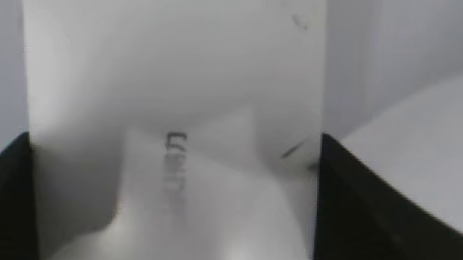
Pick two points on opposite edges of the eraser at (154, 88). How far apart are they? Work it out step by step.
Actual span ~ 5.9 cm
Opposite edges: (28, 88), (323, 88)
Span in the image = 323 - 28 = 295 px
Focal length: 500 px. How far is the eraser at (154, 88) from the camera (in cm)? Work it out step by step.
Depth = focal length * actual span / span in the image = 500 * 5.9 / 295 = 10.0 cm
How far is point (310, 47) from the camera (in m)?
0.10
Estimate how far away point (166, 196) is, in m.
0.10
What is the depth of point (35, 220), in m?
0.10
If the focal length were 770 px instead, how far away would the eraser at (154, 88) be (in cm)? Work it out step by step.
Depth = focal length * actual span / span in the image = 770 * 5.9 / 295 = 15.4 cm
